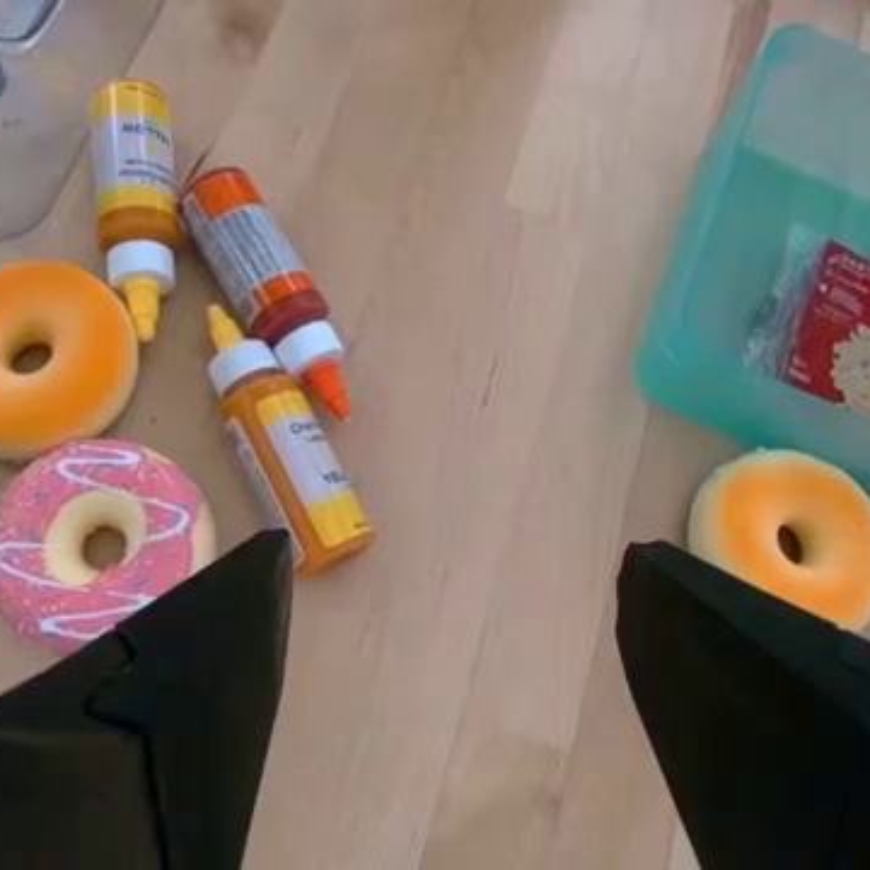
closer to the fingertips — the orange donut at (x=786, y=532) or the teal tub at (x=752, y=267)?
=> orange donut
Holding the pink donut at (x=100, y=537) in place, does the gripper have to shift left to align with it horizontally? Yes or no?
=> yes
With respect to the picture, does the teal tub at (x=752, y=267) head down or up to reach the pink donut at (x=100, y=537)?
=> down
